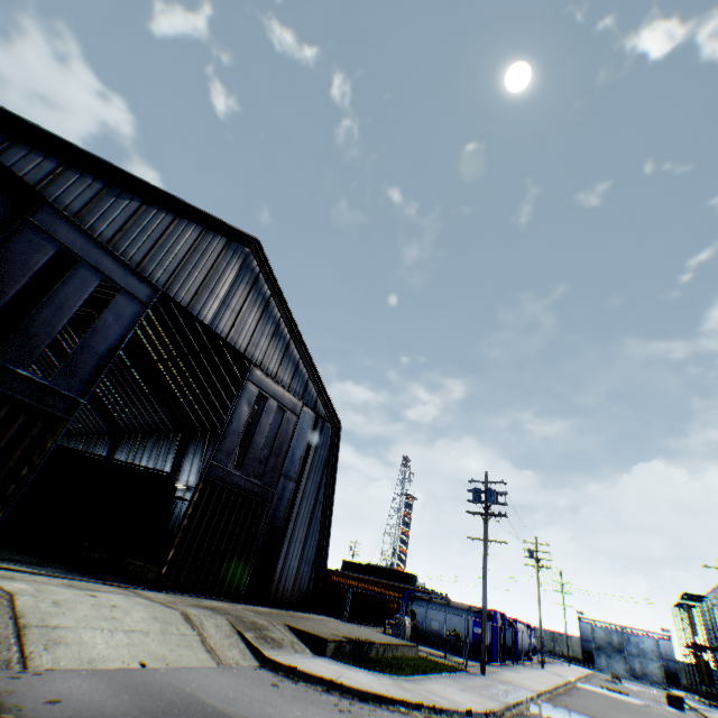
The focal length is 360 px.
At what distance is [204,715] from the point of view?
610 centimetres

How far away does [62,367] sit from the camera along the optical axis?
1217cm

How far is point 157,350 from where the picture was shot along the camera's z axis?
98.4 feet

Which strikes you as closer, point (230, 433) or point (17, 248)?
point (17, 248)

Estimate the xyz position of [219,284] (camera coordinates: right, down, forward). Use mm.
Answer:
(-7106, -3796, 18266)

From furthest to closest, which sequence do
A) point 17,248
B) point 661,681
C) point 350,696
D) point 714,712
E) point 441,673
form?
point 661,681 → point 714,712 → point 441,673 → point 17,248 → point 350,696

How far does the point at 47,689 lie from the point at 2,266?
38.1 feet

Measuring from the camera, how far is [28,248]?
465 inches

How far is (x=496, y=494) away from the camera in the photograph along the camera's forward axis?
21.7 m

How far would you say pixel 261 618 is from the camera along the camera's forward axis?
525 inches

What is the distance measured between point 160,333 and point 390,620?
26.4 m

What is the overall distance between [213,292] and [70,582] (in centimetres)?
1240

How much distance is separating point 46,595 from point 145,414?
102 ft

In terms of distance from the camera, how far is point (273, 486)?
19.3 meters

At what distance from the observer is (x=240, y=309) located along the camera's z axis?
1923cm

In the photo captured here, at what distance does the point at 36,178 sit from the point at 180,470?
26601 millimetres

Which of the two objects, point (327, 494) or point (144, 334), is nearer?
point (327, 494)

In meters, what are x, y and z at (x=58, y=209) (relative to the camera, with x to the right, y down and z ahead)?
(-10.58, -5.28, 12.66)

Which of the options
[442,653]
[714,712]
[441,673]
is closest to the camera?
[441,673]

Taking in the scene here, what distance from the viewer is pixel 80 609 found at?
837 cm

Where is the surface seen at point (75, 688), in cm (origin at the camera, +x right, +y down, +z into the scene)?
(-467, 542, 591)

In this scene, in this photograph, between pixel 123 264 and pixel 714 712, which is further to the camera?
pixel 714 712

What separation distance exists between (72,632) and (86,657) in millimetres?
814
